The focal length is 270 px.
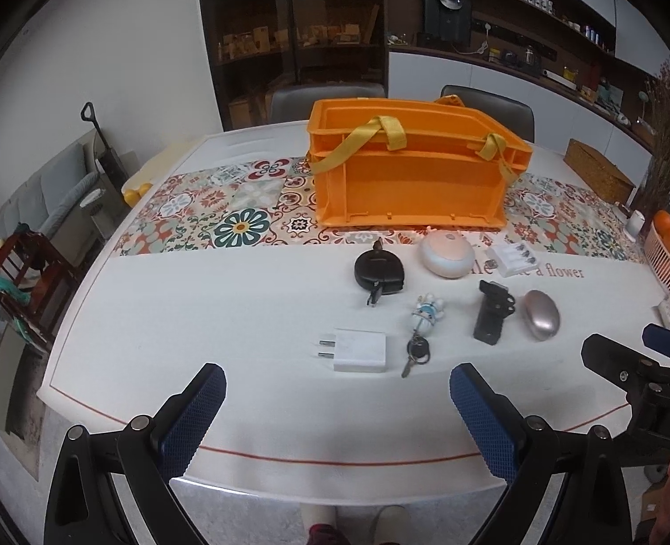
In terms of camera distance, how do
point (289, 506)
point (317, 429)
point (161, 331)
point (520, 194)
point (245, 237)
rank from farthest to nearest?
point (289, 506) > point (520, 194) > point (245, 237) > point (161, 331) > point (317, 429)

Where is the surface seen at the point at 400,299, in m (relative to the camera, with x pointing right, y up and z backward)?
(0.072, -0.029, -0.296)

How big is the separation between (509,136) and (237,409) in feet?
1.580

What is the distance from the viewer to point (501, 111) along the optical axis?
692mm

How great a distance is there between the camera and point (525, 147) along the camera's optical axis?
26.6 cm

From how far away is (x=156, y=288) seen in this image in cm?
32.7

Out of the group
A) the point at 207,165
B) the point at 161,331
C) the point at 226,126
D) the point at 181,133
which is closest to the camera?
the point at 161,331

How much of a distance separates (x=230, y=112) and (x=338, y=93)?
823 millimetres

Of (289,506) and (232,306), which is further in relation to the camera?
(289,506)

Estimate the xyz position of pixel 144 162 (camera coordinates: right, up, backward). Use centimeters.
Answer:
(-146.4, 86.9, -160.1)

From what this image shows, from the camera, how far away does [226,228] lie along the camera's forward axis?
0.401 m

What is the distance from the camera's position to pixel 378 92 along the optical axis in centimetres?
71.4

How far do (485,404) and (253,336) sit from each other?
24.1cm

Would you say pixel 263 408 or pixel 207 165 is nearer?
pixel 263 408

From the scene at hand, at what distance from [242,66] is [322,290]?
144.6cm

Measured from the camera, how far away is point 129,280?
0.342 metres

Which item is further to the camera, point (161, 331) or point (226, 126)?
point (226, 126)

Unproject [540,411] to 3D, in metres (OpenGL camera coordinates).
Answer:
(0.210, -0.137, -0.190)

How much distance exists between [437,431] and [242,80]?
1.645 metres

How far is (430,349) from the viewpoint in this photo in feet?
0.828

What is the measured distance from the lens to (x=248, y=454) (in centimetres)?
19.1

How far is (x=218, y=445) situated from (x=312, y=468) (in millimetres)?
88

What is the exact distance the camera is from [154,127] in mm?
1410
